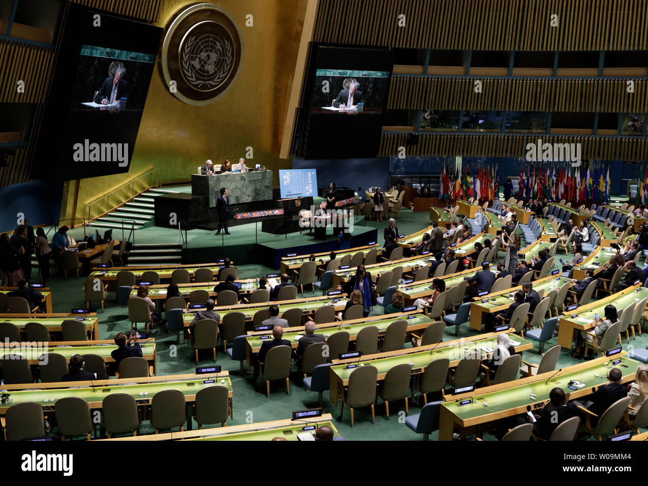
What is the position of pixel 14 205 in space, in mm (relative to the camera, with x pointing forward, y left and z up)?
(16878, 8843, 1081)

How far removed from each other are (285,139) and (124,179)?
6546 mm

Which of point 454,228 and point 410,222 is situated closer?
point 454,228

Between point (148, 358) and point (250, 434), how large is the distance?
295 cm

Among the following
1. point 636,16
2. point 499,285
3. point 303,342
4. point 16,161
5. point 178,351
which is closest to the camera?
point 303,342

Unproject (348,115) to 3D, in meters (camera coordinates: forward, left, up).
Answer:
(22.81, -0.96, 4.93)

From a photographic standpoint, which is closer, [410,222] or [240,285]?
[240,285]

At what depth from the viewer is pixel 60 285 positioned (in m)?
14.2

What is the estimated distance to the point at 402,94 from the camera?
25034mm

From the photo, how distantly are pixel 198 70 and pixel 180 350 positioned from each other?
1389cm

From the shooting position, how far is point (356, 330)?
30.5ft

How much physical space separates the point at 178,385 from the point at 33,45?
10.9 m

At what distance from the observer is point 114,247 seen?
15.9 metres

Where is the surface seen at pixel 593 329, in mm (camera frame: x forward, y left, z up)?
(9982, -4569, -1462)

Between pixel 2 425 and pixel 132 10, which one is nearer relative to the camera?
pixel 2 425

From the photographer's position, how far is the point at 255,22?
2267 centimetres

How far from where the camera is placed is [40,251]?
14.3 metres

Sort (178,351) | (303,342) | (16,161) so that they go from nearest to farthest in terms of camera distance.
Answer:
1. (303,342)
2. (178,351)
3. (16,161)

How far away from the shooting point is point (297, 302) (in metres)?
10.8

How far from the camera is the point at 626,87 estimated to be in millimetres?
24358

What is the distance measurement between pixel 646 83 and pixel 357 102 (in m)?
12.1

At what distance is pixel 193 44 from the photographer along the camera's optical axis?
20862 millimetres

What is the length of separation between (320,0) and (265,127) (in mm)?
5388
